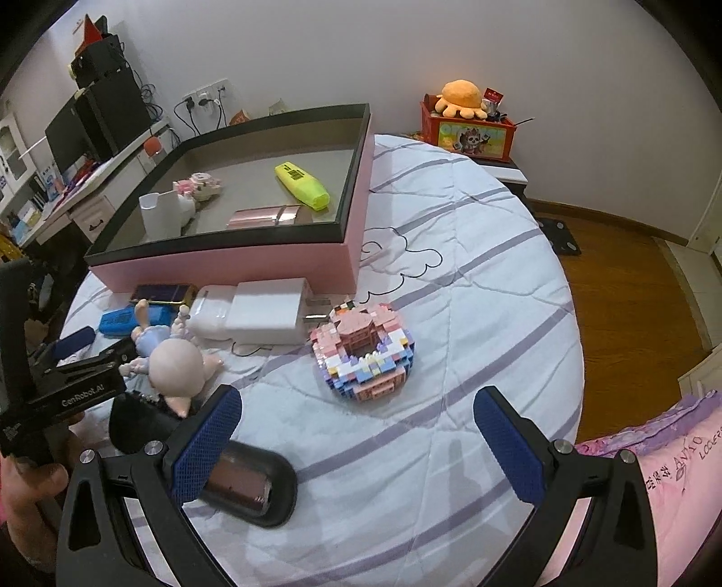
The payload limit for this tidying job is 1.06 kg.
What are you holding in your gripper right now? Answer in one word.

Nothing

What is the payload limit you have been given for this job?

The payload limit is 1.06 kg.

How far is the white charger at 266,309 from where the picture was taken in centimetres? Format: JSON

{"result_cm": 16.3}

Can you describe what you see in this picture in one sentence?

A round table with a striped white cover holds an open pink box with a dark rim, a ring of colourful small blocks and various other small items, with a room in the background.

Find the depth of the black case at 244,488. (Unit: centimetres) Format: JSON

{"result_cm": 11.3}

